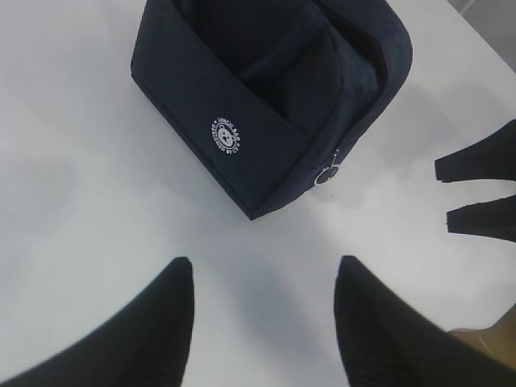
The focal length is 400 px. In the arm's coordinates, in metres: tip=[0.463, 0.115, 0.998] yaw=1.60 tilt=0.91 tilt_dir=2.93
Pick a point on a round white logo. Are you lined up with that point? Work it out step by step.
Round white logo: pixel (227, 137)
Spot straight below the gripper: (174, 356)
Error right in the image ≈ 0.018 m
Error up in the image ≈ 0.168 m
Image right, in the arm's axes = (cos(yaw), sin(yaw)) = (cos(1.60), sin(1.60)) = (-0.029, 1.000)
Image up, in the arm's axes = (-sin(yaw), cos(yaw)) = (-1.000, -0.029)
Move = error right × image right + error up × image up = 0.018 × (-0.029, 1.000) + 0.168 × (-1.000, -0.029) = (-0.169, 0.013) m
New position = tip + move = (0.463, 0.115) + (-0.169, 0.013) = (0.294, 0.128) m
Distance to move = √((-0.169)² + 0.013²) = 0.169 m
Lined up (within 0.02 m)? 0.169 ≥ 0.02, so no
